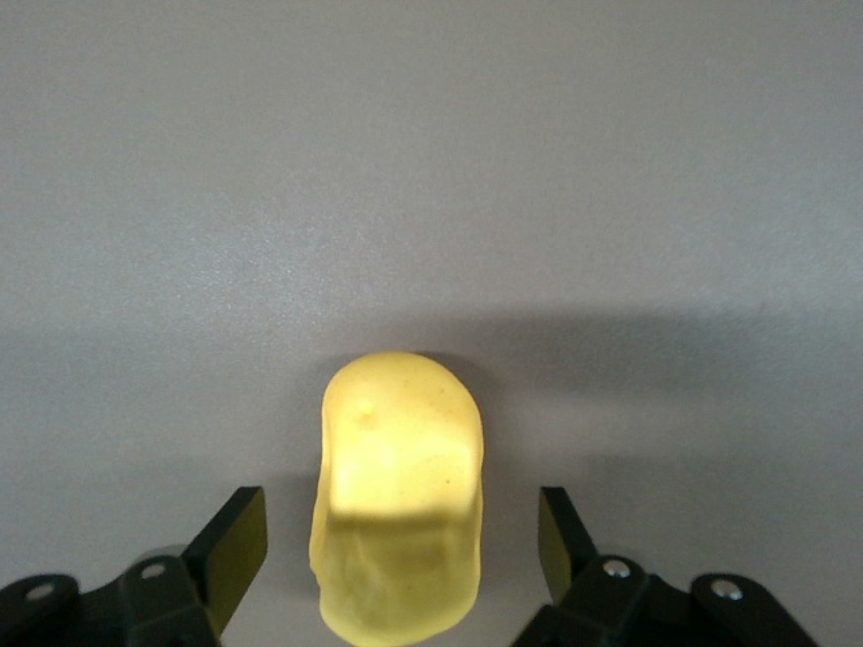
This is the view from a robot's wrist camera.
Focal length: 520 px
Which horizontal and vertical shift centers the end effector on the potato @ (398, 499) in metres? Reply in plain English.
It needs 0.000 meters left and 0.015 meters up.
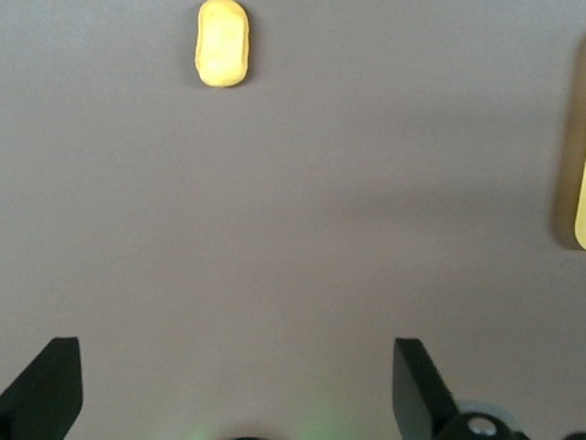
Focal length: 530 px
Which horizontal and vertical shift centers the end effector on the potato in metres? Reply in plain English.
It needs 0.041 meters left and 0.162 meters up.
